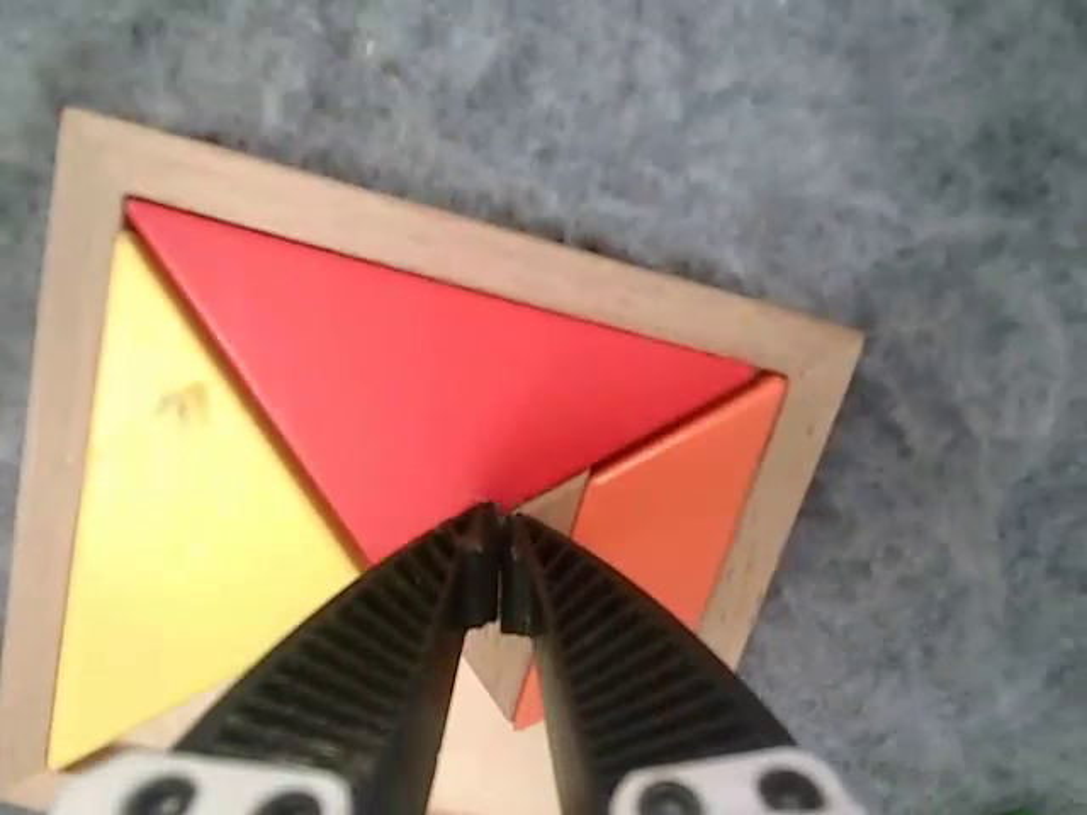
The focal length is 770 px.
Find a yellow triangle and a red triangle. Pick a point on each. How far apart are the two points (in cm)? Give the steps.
Yellow triangle: pixel (206, 556), depth ≈ 12.4 cm
Red triangle: pixel (425, 398), depth ≈ 12.0 cm
Offset across the image ≈ 4.4 cm
Depth offset = 12.4 − 12.0 = 0.4 cm
Distance = √(offset across the image² + depth offset²) = √(4.4² + 0.4²) = 4.4 cm
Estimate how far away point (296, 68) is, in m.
0.117
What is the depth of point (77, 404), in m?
0.118
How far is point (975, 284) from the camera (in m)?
0.128
